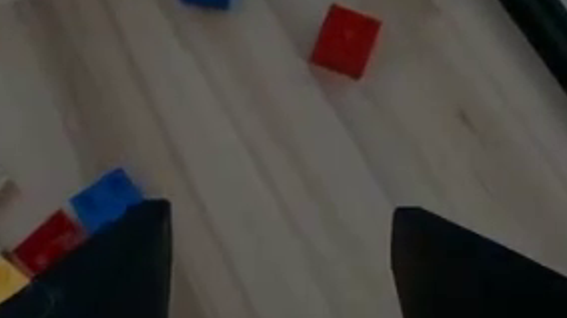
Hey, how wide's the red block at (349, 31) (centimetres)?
3.1
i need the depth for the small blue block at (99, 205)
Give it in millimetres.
333
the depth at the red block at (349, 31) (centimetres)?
37.4
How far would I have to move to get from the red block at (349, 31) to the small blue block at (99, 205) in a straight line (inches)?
6.7
